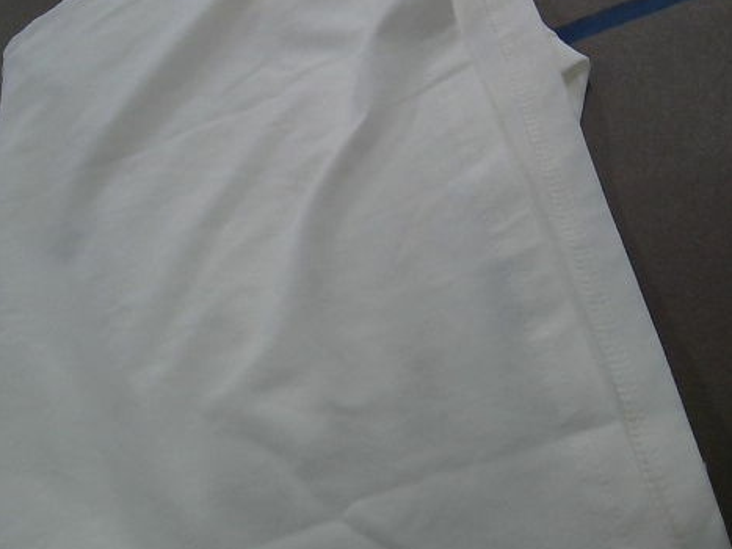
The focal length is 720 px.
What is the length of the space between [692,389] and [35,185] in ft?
1.191

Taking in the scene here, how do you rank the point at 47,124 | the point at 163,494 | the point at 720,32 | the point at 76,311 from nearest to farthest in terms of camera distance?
the point at 720,32
the point at 163,494
the point at 76,311
the point at 47,124

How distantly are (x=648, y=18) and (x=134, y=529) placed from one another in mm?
310

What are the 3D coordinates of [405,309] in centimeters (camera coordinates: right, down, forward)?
(1.6, 1.5, 30.2)

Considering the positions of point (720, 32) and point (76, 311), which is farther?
point (76, 311)

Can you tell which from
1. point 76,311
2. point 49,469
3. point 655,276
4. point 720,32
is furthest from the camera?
point 76,311

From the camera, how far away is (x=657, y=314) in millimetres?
264

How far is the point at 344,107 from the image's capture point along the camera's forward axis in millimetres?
350

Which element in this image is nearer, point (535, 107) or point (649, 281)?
point (649, 281)

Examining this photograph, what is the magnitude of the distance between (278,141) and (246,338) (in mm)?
100

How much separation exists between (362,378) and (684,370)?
12.1 cm

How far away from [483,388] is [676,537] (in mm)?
81

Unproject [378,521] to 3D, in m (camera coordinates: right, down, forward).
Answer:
(0.005, 0.095, 0.277)

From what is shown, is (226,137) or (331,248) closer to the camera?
(331,248)

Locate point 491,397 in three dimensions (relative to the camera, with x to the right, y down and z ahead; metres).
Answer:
(0.047, 0.047, 0.275)

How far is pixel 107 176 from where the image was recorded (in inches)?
15.78

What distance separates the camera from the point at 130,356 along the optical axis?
1.152 ft

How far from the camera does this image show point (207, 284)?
0.346 m

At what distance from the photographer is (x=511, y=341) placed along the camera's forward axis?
0.915ft

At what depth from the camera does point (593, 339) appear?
0.877ft

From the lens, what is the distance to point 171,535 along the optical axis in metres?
0.309

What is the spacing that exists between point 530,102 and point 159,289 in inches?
7.72

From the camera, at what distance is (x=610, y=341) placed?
265 mm
